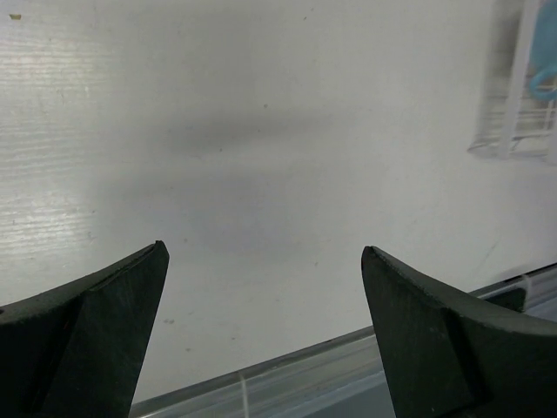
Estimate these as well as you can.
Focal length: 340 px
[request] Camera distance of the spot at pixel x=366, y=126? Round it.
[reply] 36 cm
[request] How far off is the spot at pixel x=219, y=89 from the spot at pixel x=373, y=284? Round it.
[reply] 22 cm
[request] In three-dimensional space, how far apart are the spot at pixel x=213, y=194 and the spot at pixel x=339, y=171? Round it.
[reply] 14 cm
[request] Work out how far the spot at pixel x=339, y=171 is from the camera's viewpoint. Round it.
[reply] 36 cm
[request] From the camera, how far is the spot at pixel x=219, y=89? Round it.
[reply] 29 cm
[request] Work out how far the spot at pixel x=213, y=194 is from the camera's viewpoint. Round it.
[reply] 31 cm
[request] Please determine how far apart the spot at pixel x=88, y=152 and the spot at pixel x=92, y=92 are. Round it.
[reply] 5 cm
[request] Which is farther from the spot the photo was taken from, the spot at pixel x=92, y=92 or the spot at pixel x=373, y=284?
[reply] the spot at pixel x=92, y=92
